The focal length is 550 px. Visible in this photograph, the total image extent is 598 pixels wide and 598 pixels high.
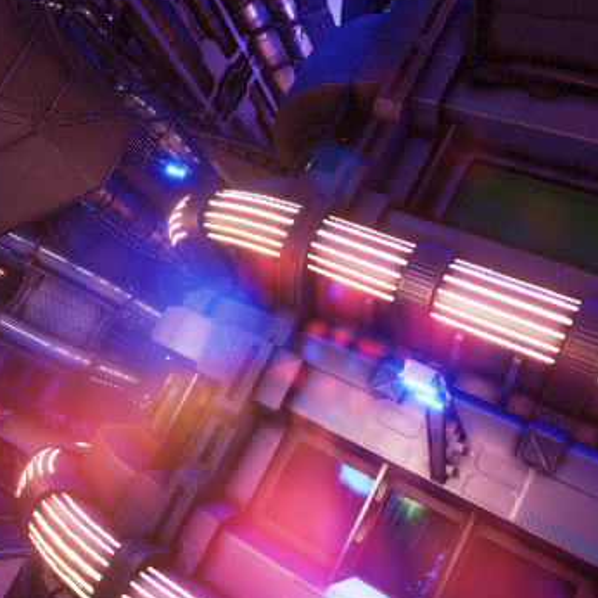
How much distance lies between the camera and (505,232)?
25.1ft

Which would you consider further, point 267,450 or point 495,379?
point 267,450

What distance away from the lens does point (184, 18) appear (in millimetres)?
16065

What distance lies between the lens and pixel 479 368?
6.39m

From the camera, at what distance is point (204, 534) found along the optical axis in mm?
6603

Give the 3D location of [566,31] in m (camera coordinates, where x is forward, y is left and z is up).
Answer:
(6.86, -3.24, 3.18)

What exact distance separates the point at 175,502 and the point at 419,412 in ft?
10.6

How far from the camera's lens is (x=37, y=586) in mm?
7675

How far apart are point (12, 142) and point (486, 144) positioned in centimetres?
1452

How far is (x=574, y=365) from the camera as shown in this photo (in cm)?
530

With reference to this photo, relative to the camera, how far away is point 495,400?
6323mm

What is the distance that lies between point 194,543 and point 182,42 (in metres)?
14.4

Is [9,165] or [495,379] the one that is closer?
[495,379]

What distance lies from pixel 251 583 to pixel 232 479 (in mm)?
1417

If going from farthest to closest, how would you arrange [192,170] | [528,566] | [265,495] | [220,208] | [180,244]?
[192,170] → [180,244] → [220,208] → [265,495] → [528,566]

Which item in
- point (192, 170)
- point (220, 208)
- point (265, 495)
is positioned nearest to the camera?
point (265, 495)

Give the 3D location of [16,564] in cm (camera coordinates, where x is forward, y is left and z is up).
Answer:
(1493, 769, -729)

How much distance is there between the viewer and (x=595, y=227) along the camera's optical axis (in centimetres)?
726

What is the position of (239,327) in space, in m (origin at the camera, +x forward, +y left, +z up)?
(7.75, 0.81, -0.43)

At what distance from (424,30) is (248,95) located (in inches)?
462

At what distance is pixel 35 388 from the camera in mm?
33988

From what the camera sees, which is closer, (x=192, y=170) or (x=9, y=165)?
(x=9, y=165)

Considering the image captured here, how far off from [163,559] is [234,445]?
158 cm
